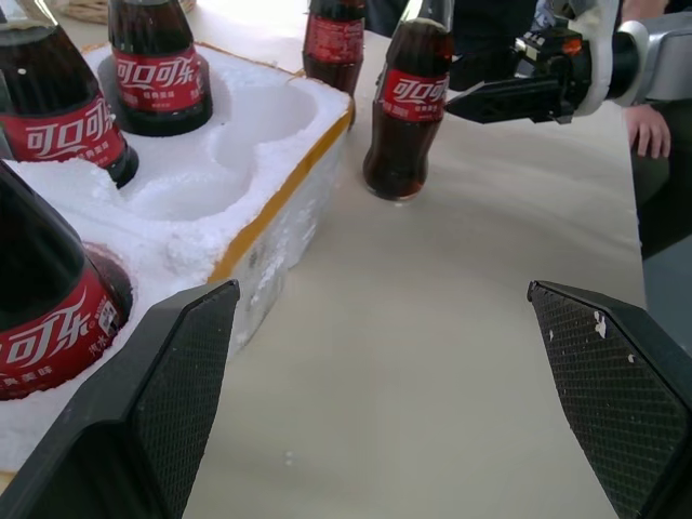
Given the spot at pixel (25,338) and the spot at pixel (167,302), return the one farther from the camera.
The more distant is the spot at pixel (25,338).
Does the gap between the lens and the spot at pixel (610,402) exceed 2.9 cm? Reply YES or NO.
YES
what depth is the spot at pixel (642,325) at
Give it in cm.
I'd say 7 cm.
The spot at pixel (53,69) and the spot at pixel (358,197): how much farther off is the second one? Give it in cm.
Something like 17 cm.
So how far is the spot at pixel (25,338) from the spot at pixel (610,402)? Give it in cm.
It's about 15 cm.
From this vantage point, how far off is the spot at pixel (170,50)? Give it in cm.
About 24 cm from the camera.
